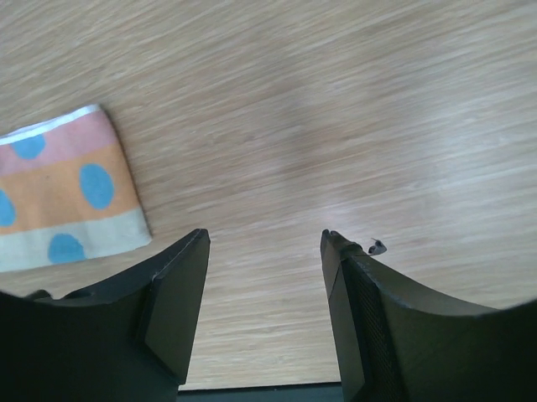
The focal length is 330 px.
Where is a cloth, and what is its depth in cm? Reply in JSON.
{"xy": [70, 204], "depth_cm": 34.2}
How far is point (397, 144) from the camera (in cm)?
24.9
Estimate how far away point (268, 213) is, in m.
0.290
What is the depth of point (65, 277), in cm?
37.2
